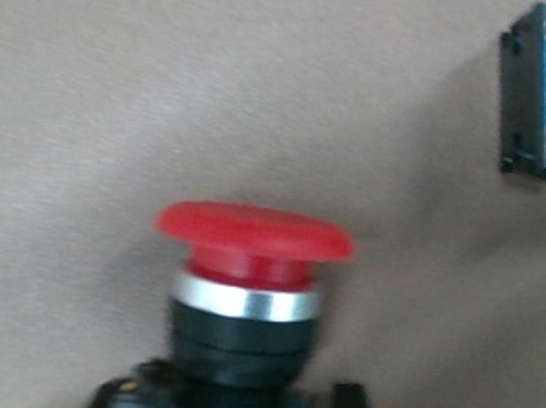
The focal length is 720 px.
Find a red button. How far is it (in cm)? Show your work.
Position in the image: (256, 247)
Opposite edges: (166, 233), (342, 260)
Apparent span = √((342 − 166)² + (260 − 233)²) = 178 px
True span ≈ 3.4 cm
Distance = focal length × true span ÷ apparent span = 720 × 3.4 ÷ 178 = 13.8 cm
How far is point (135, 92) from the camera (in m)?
0.16
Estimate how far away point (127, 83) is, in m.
0.16
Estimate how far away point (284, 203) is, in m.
0.16
